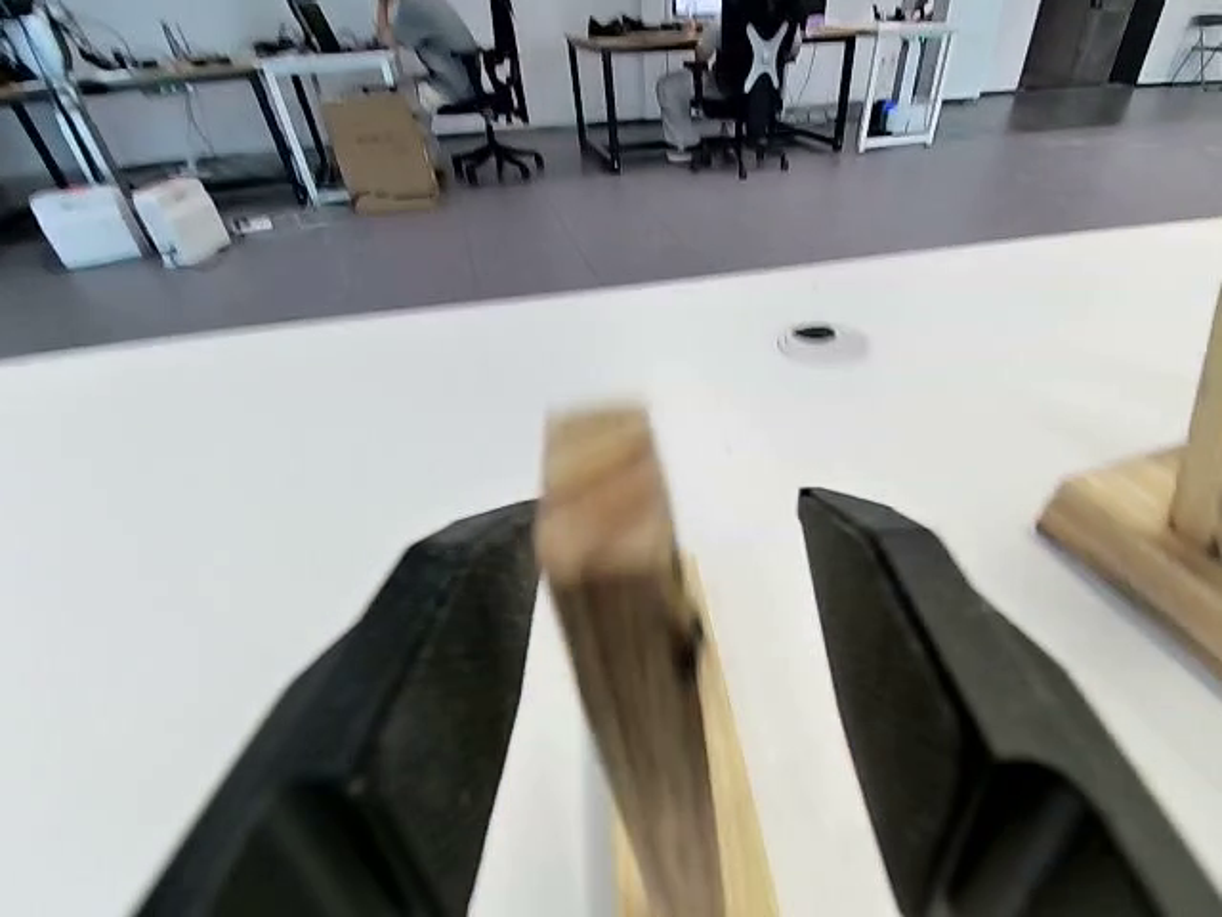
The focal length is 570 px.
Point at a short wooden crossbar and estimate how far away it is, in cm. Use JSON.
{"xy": [617, 574], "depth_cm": 6.4}
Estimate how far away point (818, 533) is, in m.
0.088
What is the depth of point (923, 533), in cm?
7.2
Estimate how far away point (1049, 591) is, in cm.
23.4
